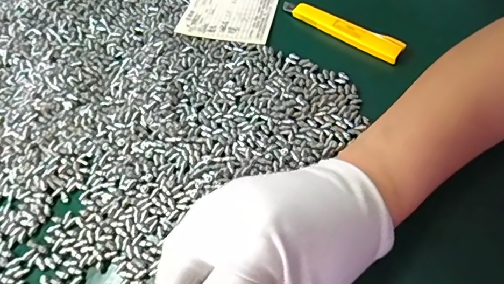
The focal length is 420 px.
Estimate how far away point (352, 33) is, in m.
0.395
